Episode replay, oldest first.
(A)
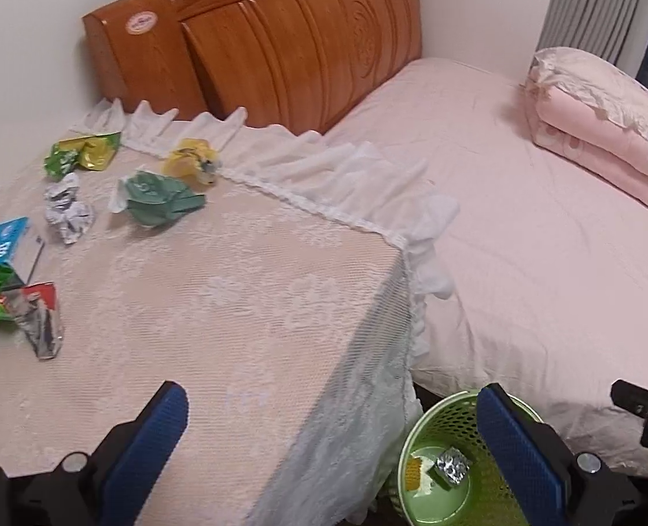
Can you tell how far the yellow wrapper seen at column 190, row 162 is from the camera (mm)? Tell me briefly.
It's roughly 330 mm from the lens.

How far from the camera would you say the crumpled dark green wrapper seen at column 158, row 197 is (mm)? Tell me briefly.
I'd say 294 mm.

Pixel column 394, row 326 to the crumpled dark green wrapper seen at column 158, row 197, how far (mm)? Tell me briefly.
It's about 242 mm.

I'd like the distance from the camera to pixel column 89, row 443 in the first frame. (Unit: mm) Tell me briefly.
About 186 mm.

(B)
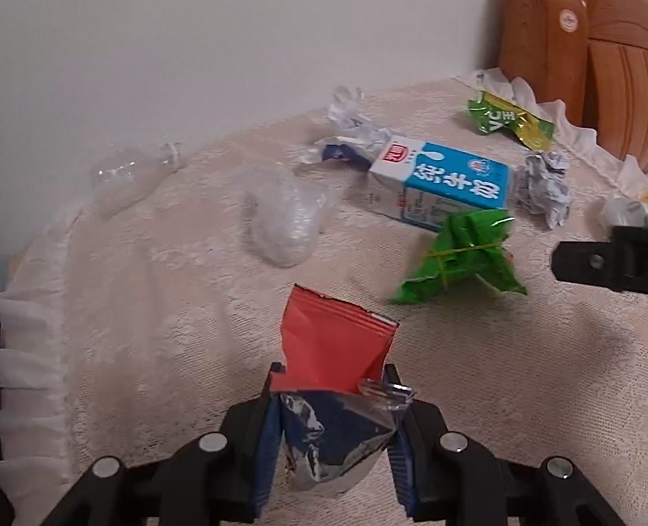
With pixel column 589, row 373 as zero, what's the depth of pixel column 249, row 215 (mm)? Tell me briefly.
It's 124 mm farther away.

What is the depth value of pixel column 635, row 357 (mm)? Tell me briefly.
182 mm or so.

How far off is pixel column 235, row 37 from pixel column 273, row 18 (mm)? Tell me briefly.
Close to 46 mm.

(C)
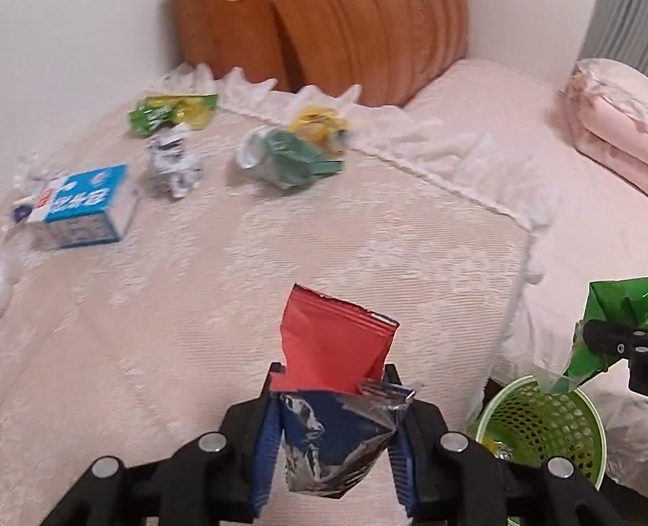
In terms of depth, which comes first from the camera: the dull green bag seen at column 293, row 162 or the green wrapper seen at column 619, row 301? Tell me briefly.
The green wrapper is closer.

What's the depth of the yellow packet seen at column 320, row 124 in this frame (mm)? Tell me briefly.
I'd estimate 338 mm.

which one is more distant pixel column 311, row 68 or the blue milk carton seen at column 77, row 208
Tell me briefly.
Pixel column 311, row 68 is further.

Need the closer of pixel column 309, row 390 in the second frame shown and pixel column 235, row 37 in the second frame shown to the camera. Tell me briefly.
Should be pixel column 309, row 390 in the second frame shown.

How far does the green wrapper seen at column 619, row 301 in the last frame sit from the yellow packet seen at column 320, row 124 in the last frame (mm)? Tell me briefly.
Estimated: 301 mm.

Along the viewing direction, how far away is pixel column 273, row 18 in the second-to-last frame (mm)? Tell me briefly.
Estimated at 319 mm.

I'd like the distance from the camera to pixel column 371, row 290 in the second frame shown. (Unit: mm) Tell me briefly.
Around 248 mm.

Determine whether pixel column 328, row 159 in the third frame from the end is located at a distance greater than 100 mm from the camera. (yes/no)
yes

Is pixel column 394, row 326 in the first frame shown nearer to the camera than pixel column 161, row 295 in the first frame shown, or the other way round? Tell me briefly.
Pixel column 161, row 295 in the first frame shown is closer to the camera.

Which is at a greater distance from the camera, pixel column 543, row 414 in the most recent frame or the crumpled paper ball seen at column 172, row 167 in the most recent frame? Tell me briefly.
It would be pixel column 543, row 414 in the most recent frame.

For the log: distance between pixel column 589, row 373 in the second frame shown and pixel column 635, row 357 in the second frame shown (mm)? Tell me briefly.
Best guess: 51 mm.

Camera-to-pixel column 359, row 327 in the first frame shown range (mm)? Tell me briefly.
244 mm, roughly.

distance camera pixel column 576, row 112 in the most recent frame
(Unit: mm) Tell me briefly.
1054 mm or so.

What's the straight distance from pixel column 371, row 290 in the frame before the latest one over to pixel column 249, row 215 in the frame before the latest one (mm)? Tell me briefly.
I'd say 131 mm.

